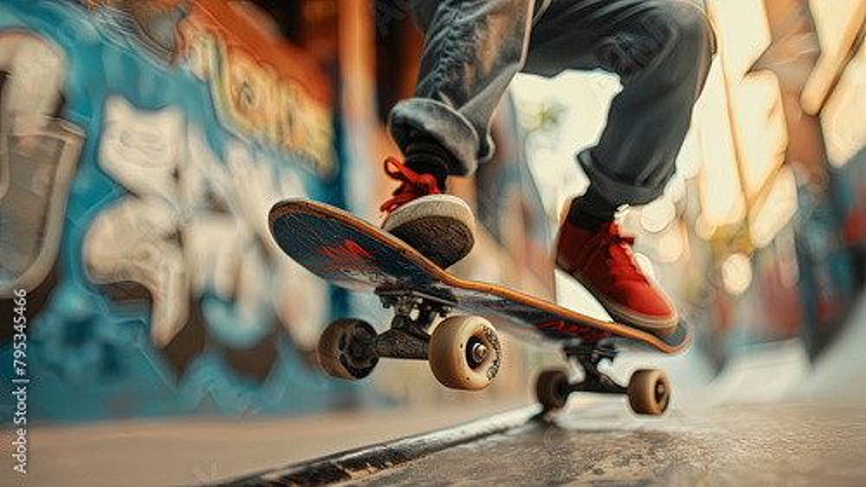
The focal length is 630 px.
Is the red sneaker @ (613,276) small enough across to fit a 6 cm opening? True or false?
false
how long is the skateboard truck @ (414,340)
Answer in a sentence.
I'd guess 22.4 cm.
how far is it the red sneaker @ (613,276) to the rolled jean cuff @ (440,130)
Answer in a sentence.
They're about 43.3 cm apart.
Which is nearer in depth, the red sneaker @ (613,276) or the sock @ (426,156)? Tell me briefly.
Going with the sock.
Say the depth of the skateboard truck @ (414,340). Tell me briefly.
Roughly 78.5 cm from the viewpoint.
